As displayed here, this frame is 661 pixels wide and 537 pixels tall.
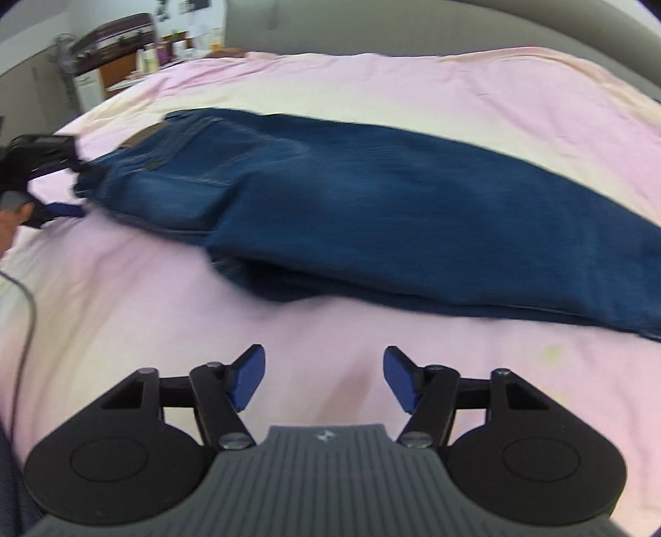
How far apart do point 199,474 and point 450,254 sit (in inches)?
8.65

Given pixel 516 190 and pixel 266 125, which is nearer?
pixel 516 190

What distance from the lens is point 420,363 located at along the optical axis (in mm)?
181

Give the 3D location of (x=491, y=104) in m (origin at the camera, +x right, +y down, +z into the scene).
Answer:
(0.303, -0.319, 0.444)

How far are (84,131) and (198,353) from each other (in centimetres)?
67.7

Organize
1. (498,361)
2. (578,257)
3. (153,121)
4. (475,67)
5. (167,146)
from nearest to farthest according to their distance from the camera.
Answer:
1. (498,361)
2. (578,257)
3. (167,146)
4. (153,121)
5. (475,67)

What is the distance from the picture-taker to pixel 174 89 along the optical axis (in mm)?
604

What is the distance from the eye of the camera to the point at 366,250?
0.22m

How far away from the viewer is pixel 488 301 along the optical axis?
19.9cm

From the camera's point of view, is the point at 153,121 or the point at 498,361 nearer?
the point at 498,361

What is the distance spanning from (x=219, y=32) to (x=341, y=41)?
2.530 feet

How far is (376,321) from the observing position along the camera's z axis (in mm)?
200

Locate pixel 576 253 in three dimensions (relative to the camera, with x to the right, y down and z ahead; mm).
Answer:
(238, -24, 223)

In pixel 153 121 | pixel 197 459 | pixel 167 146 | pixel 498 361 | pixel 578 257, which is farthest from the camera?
pixel 153 121

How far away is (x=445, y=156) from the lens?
30.4cm

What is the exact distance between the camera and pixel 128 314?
20.5 centimetres

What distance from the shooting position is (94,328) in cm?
19.7

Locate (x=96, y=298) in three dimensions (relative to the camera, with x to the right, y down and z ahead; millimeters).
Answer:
(-202, 18, 216)

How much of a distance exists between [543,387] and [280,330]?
0.18 m

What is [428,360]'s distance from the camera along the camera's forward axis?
182 mm

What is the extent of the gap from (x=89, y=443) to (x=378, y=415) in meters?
0.15

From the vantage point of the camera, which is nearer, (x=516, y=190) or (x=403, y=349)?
(x=403, y=349)

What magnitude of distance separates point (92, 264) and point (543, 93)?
30.59 inches
